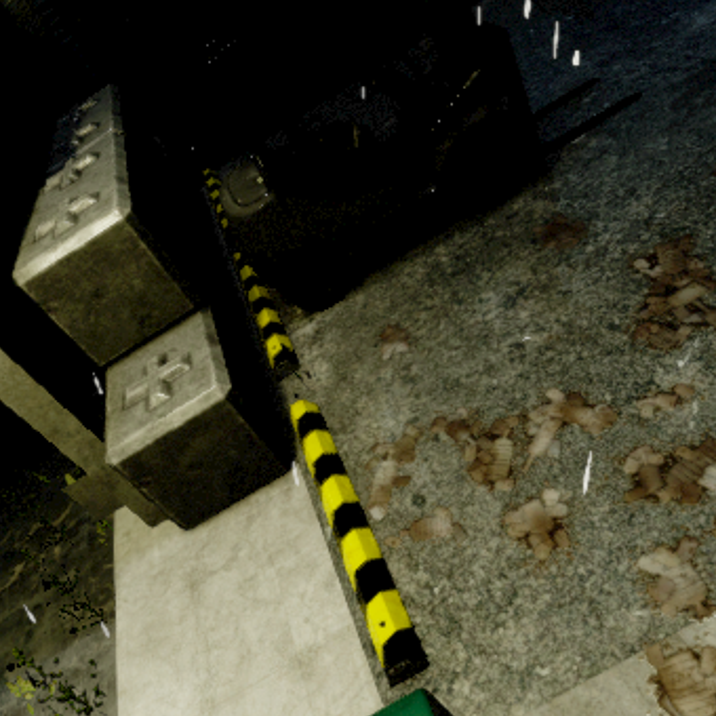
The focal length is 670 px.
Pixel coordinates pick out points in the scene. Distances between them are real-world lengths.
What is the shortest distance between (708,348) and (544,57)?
4676 millimetres

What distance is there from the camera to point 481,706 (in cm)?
319

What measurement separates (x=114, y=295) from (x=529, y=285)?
3030mm

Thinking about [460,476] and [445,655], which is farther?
[460,476]

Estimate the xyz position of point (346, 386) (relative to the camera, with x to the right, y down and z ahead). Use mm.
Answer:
(-107, 222, 5158)

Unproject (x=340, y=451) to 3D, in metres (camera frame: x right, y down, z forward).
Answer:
(-0.14, 0.66, 4.71)

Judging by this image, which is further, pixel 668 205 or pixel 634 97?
pixel 634 97

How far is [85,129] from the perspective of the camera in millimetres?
6354

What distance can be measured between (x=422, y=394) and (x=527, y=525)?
4.28ft

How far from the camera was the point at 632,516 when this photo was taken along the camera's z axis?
11.6 ft

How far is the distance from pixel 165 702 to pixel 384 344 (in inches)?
114

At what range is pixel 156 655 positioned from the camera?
428 centimetres

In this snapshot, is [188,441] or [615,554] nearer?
[615,554]

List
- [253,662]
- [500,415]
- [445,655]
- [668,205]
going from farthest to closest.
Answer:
[668,205]
[500,415]
[253,662]
[445,655]

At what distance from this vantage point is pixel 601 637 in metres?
3.19

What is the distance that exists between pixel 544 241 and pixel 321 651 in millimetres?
3415

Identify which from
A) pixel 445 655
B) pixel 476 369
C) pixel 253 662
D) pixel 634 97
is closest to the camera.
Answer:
pixel 445 655

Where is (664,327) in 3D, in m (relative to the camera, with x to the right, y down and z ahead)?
(1.86, -0.18, 4.27)

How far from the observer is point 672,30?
667 cm

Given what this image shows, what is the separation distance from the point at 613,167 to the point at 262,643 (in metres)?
4.47

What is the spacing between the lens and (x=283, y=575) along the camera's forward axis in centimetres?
430

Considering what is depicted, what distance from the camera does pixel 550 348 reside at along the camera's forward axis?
179 inches

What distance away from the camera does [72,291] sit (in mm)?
4660
